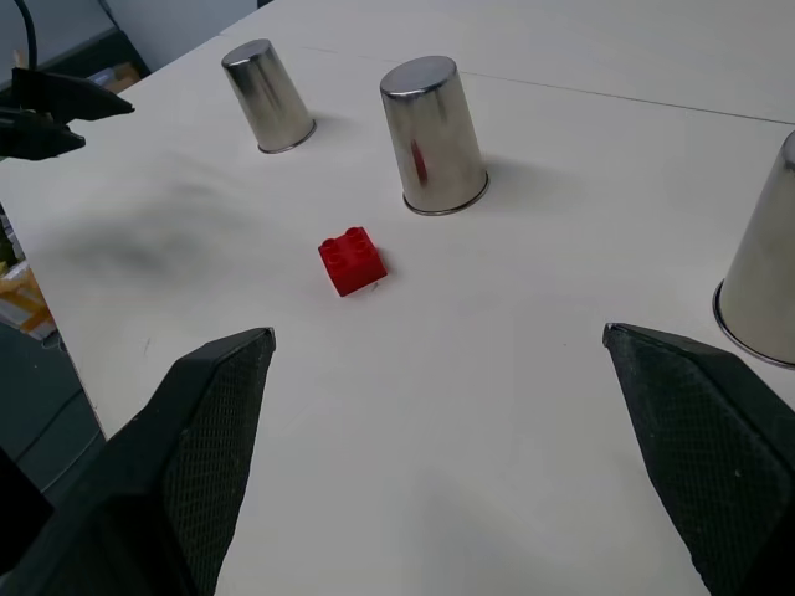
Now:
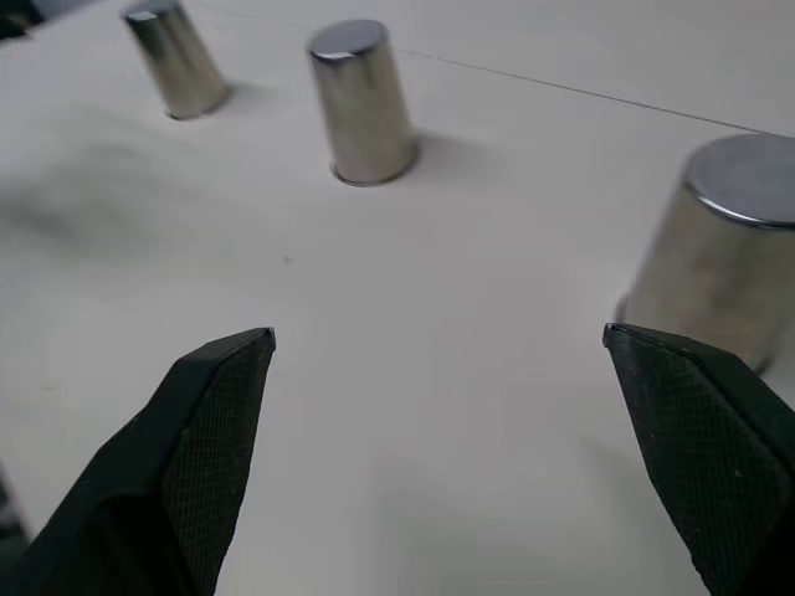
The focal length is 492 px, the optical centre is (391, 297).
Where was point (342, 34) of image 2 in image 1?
[415, 71]
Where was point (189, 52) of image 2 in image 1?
[278, 92]
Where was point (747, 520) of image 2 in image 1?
on the gripper
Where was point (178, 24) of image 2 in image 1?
[268, 65]
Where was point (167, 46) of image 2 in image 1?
[257, 86]
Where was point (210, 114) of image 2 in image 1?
[297, 146]
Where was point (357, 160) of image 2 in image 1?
[428, 190]
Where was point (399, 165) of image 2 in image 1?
[470, 194]
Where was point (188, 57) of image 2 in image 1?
[277, 96]
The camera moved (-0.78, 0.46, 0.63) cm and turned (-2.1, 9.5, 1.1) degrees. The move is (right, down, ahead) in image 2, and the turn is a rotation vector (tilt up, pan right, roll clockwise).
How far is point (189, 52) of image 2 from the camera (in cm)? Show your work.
Same point in image 1: (278, 92)
Lens distortion: small
With the camera's turn undone = (278, 92) rotated by (2.1, -9.5, -1.1) degrees = (181, 61)
Disparity in y = 61 - 52 = 9 px, too small to triangulate
Depth ~ 37.4 cm
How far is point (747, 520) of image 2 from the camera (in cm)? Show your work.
Same point in image 1: it moves with the camera, so can't triangulate
Depth ~ 6.2 cm
